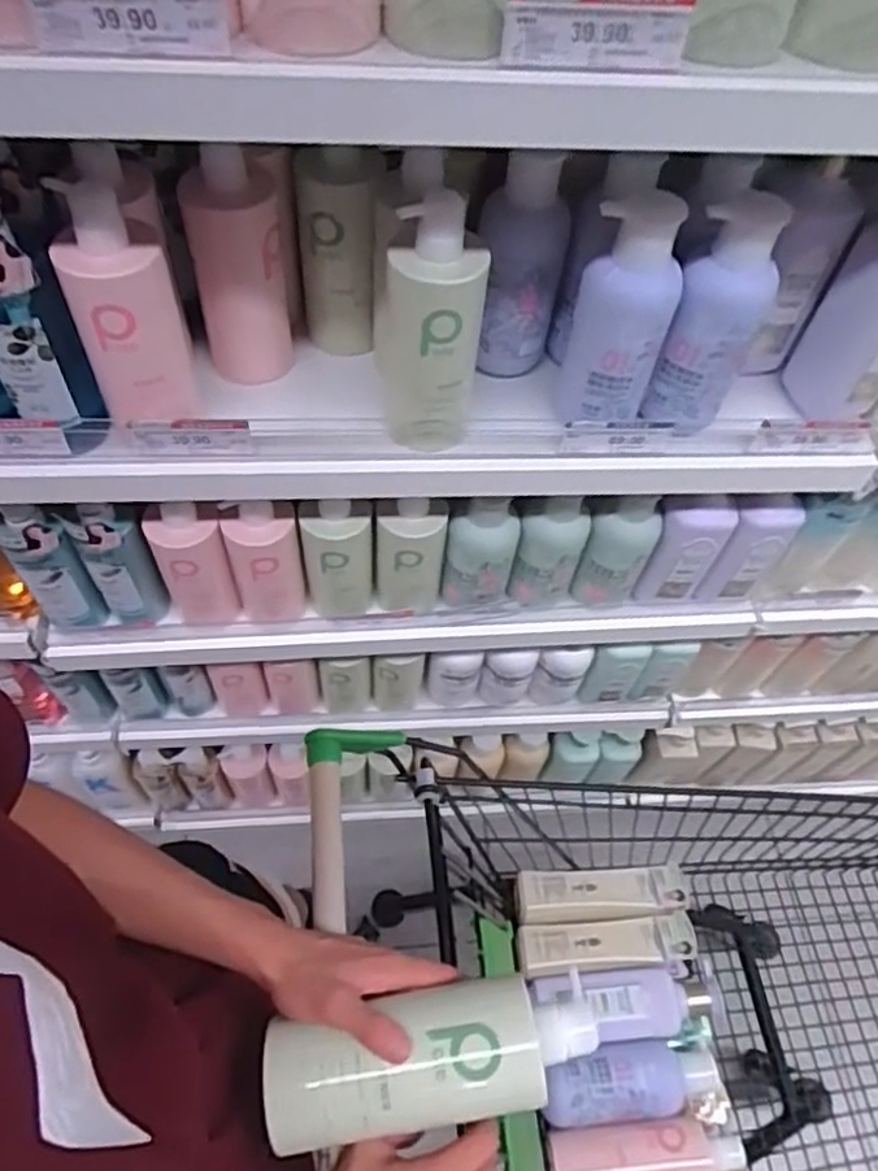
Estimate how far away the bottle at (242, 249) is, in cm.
67.8
